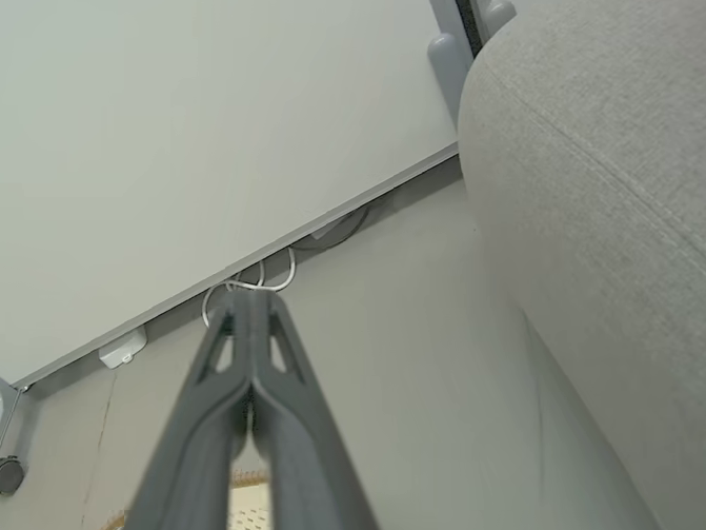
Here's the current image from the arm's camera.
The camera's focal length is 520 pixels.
depth of the surface at (704, 380) -> 23.2 cm
Is the surface at (236, 148) further away from the camera than the surface at (638, 70)? -> Yes
Any idea how far the surface at (704, 380) is from the surface at (592, 74)? -> 18.8 cm
Quick one: depth of the surface at (592, 74)? -> 33.1 cm
